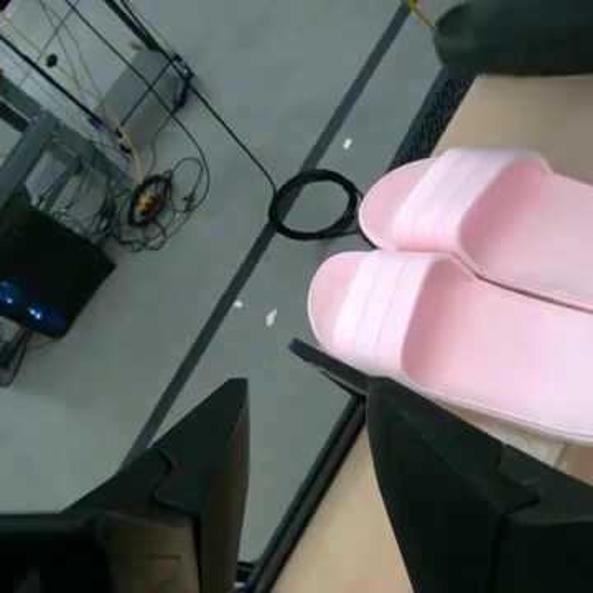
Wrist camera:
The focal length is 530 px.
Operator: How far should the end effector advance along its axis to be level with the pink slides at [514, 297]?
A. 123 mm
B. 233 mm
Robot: B.
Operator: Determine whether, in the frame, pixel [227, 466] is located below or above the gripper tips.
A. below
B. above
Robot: A.
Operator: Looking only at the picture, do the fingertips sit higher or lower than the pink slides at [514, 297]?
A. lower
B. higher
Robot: A.
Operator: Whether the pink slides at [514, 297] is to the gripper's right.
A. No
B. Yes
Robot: B.
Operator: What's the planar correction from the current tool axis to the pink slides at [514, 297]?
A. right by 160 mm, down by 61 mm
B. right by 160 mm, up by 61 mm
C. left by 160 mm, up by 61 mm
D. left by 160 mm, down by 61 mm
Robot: A.
